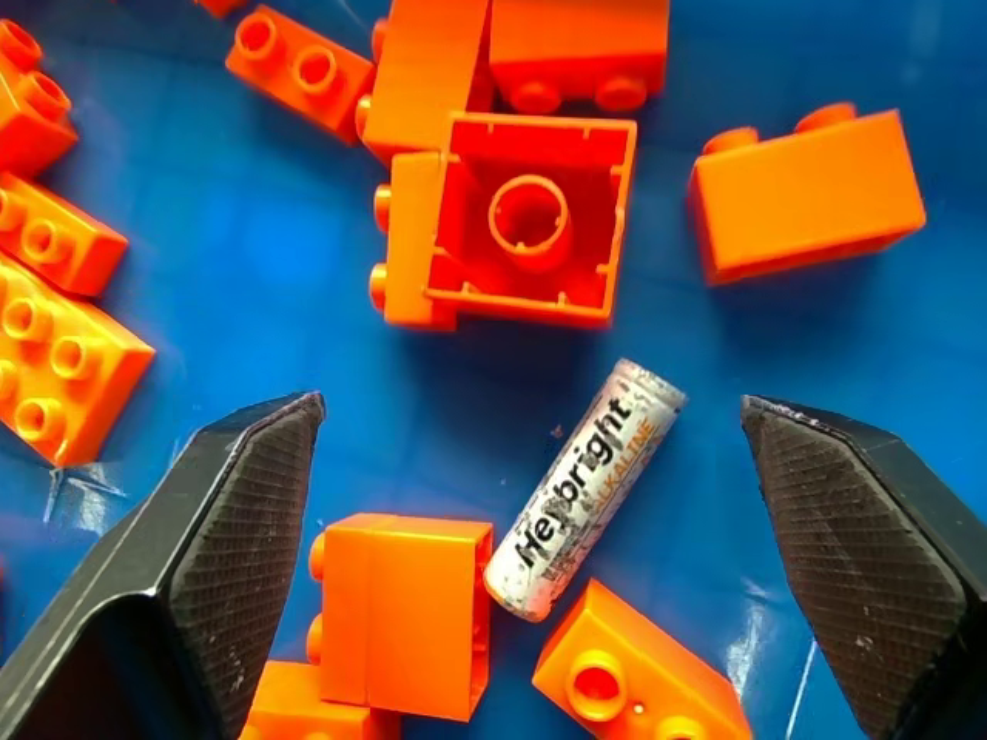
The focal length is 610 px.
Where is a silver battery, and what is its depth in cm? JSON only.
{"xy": [636, 407], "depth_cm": 10.5}
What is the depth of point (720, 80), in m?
0.116
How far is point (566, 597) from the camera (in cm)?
11.8
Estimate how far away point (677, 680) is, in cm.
9.6
